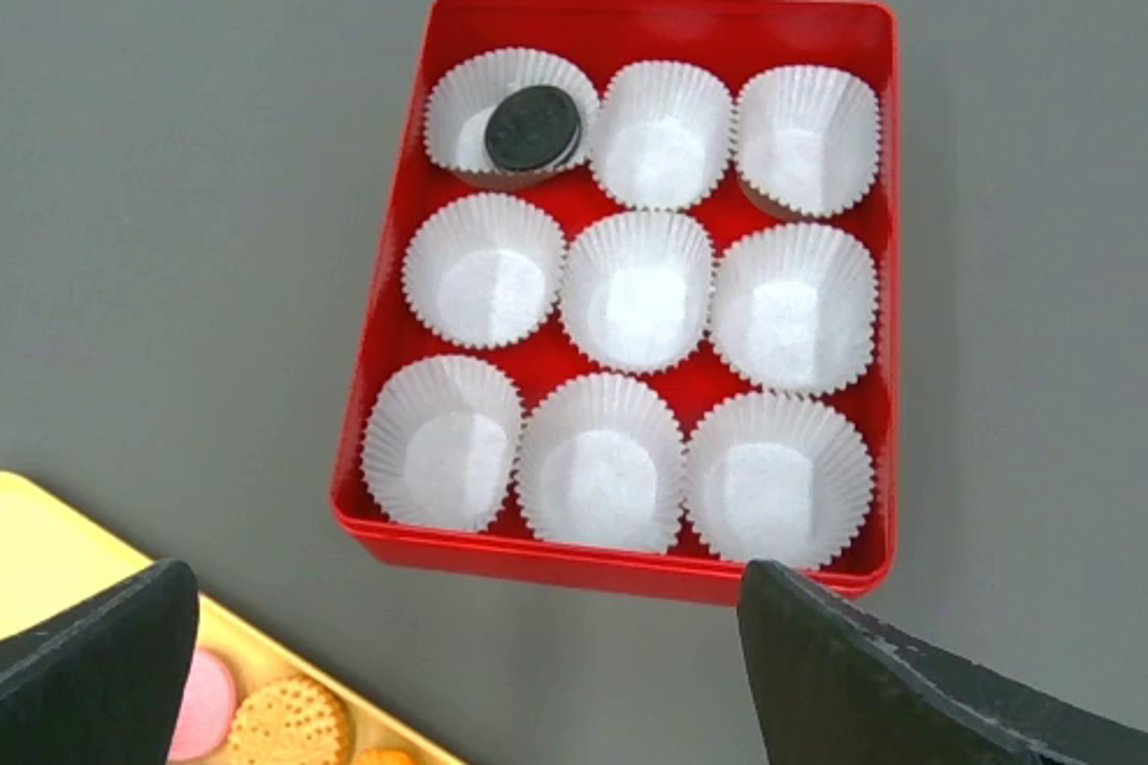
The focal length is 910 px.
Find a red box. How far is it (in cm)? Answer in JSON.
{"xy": [737, 36], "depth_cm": 40.8}
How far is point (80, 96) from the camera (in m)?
0.49
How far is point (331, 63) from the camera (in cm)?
47.4
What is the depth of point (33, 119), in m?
0.49
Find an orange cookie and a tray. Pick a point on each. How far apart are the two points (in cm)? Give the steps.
Orange cookie: at (289, 738), depth ≈ 35.1 cm
Tray: at (1, 552), depth ≈ 40.4 cm
Difference across the image ≈ 15.6 cm
Depth difference = 40.4 − 35.1 = 5.3 cm
Straight-line distance = √(difference across the image² + depth difference²) = √(15.6² + 5.3²) = 16.5 cm
